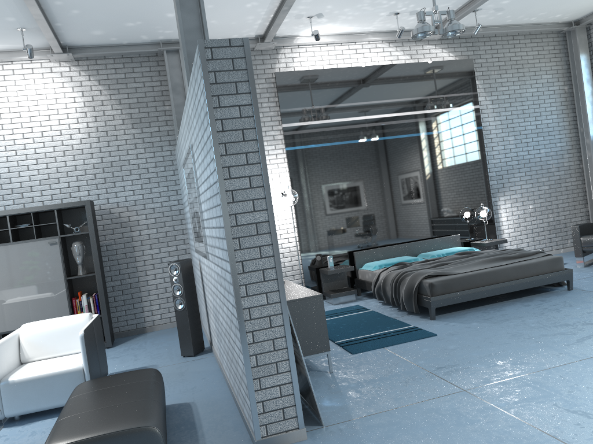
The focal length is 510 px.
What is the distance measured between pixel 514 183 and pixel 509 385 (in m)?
6.04

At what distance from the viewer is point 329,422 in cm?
338

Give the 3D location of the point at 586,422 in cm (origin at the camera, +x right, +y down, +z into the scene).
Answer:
(163, 113, 289)

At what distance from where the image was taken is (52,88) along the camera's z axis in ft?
22.9

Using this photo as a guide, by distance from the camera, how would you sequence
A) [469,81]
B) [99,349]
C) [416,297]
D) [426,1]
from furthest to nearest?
[469,81] → [426,1] → [416,297] → [99,349]

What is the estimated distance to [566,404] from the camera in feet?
10.3

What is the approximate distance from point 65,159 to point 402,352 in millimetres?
5166

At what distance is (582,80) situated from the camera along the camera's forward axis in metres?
8.91

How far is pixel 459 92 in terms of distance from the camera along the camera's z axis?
8.45 metres

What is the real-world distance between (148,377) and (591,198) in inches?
332

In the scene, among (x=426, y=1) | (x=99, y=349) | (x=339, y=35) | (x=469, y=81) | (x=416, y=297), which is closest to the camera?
(x=99, y=349)

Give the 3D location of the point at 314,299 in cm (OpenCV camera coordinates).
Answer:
(15, 66, 433)

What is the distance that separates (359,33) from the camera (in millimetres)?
7903

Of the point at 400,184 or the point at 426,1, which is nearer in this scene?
the point at 426,1

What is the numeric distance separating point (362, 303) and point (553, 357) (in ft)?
11.0

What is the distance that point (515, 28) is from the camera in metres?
8.68

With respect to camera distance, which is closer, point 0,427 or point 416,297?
point 0,427

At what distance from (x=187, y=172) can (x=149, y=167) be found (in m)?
2.27

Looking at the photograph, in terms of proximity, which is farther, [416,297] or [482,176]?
[482,176]

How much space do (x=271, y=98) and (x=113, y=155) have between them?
246cm

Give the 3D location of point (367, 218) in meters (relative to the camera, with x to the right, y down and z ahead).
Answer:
(1.10, -0.06, 7.99)

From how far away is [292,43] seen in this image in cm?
764

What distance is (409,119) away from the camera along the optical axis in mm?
8201
